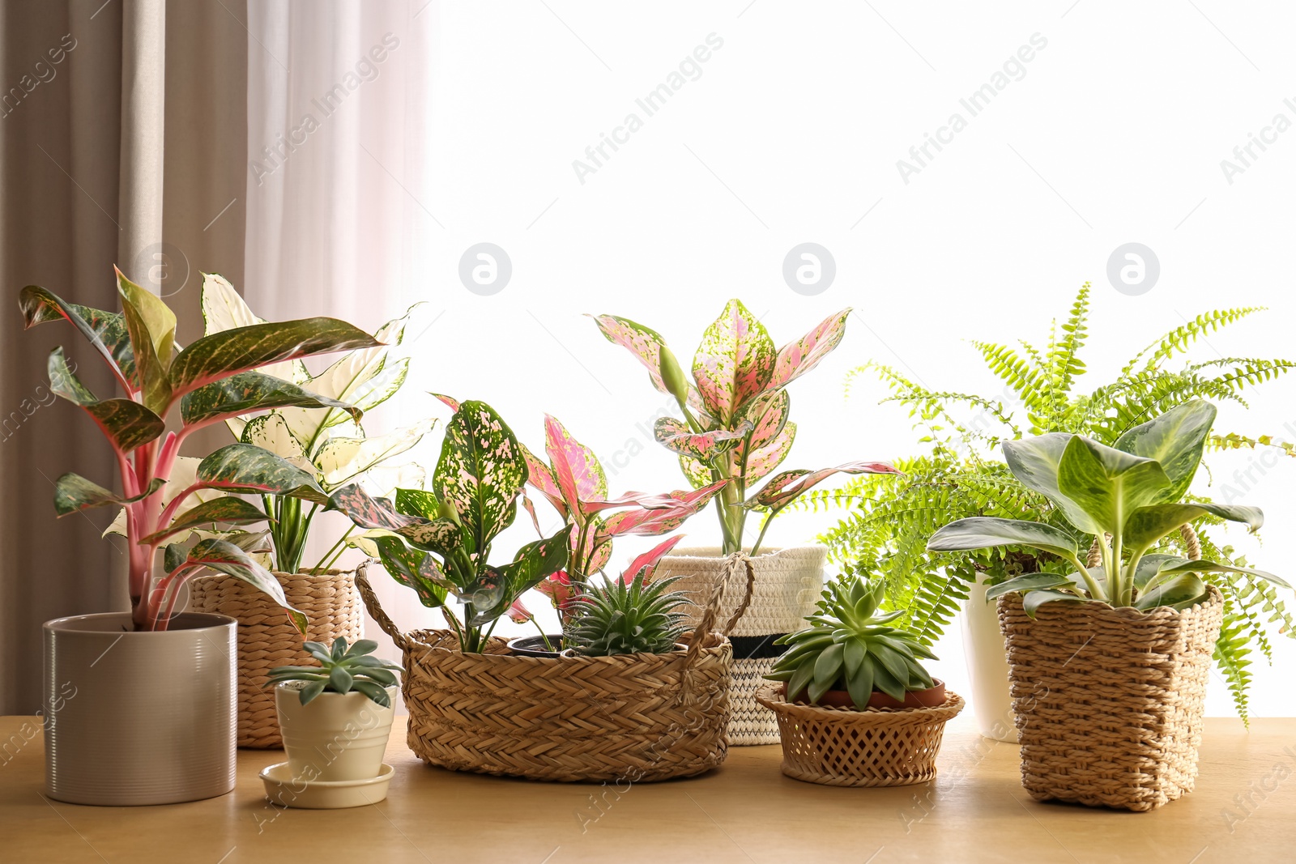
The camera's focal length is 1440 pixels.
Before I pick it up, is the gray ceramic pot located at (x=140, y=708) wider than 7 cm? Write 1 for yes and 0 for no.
1

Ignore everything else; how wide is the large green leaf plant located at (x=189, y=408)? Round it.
25 cm.

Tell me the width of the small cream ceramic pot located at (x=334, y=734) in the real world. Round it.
8 cm.

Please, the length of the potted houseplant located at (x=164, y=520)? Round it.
37 cm.

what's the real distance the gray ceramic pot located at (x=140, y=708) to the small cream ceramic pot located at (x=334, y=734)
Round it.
14 cm.

